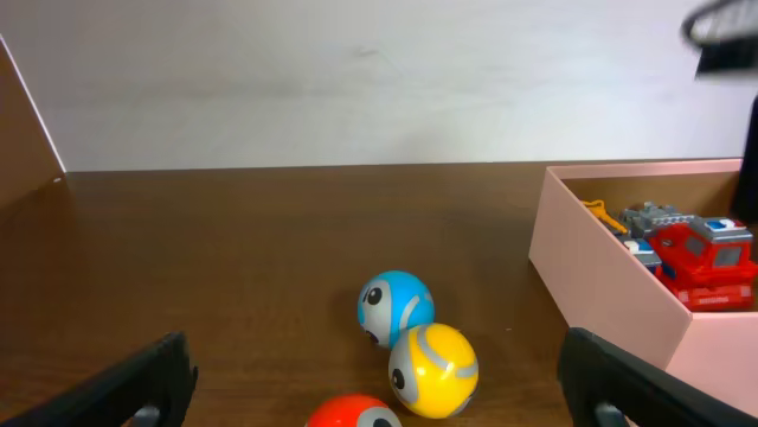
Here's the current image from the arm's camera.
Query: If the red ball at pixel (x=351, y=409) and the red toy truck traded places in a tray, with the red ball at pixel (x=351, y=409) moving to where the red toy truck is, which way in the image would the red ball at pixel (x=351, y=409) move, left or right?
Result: Right.
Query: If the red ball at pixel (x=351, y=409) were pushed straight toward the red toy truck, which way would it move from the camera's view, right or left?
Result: Right.
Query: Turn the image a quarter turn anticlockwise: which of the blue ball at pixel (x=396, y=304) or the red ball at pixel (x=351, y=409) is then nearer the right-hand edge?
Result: The red ball.
